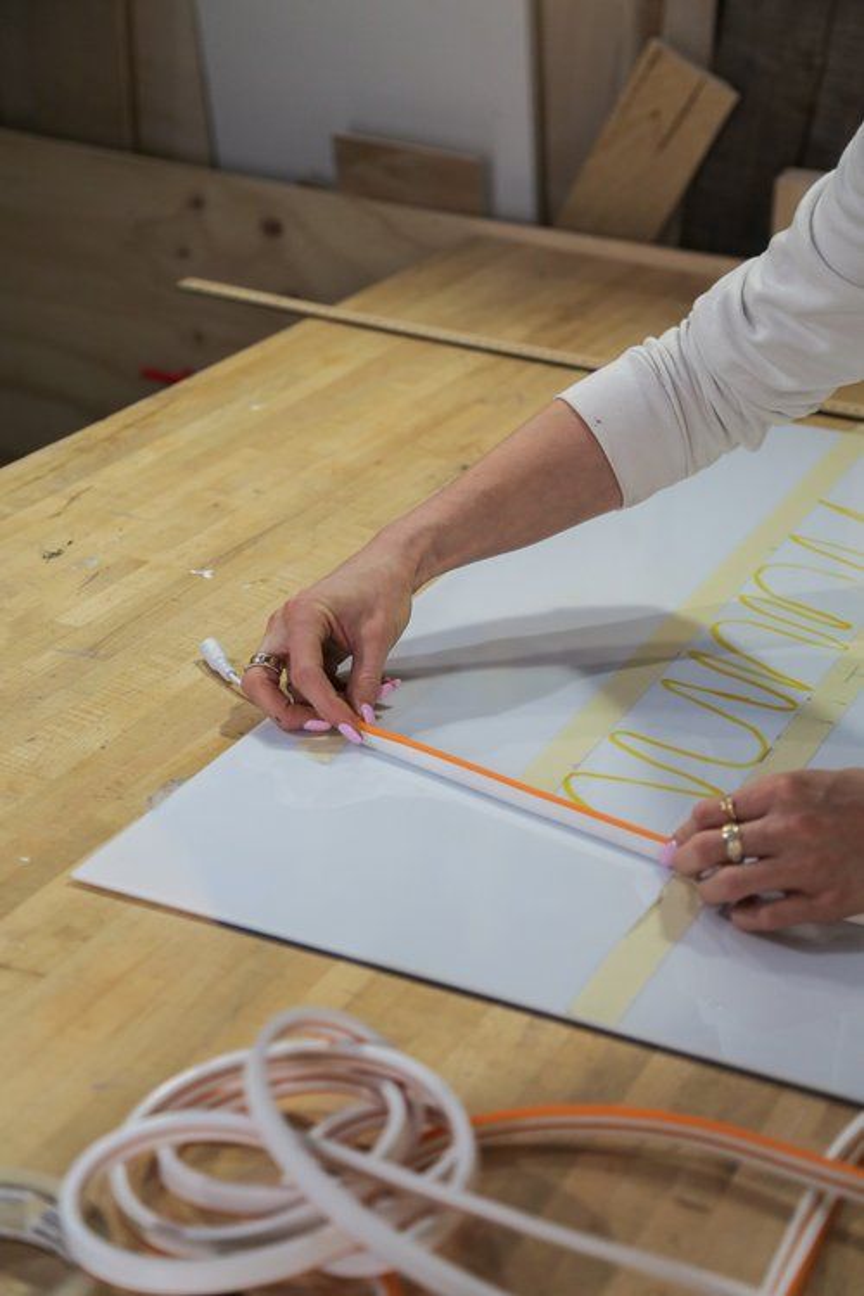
Find the distance between the sleeve cuff and the camera. Measure in m. -> Approx. 1.91 m.
How broad is the wooden plank near (648,147) in m? -> Approx. 0.11 m.
Length of the wood offcut near (410,173) (longest side) in m? -> Approx. 0.19 m.
Checking: how far is the sleeve cuff near (631,425) from the wooden plank near (648,147) in m? -> Approx. 0.99 m.
Checking: how far is the wood offcut near (410,173) from my camera right now in m? -> Approx. 2.98 m.
Depth estimate for the wooden plank near (648,147), please. Measure in m. -> Approx. 2.81 m.
